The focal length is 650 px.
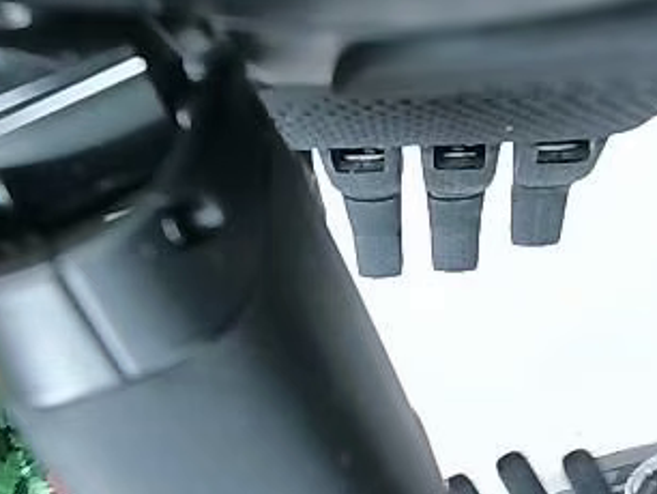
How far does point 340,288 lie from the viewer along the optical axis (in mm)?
68

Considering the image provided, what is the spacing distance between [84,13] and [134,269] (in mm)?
20

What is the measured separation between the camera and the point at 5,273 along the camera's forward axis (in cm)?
5.1

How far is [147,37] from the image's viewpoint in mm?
56

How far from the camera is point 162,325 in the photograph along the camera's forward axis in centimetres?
5.3

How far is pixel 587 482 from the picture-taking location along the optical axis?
0.937ft

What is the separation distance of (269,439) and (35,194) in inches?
1.10

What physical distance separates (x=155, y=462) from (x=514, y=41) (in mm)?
47

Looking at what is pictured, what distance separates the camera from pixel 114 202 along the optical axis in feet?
0.178

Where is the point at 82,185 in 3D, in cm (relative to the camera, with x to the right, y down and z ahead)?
(-1.9, -0.5, 5.5)

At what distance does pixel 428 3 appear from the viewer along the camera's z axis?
5.2 cm

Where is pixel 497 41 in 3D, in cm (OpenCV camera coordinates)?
(1.4, -1.7, 5.6)

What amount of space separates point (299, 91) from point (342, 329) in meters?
0.024

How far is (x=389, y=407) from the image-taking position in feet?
0.235

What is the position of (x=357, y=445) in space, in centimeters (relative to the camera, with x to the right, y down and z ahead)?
(0.3, 2.0, 6.5)

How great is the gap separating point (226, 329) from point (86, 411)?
0.013 meters

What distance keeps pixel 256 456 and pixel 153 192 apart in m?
0.025

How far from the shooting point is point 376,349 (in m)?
0.074
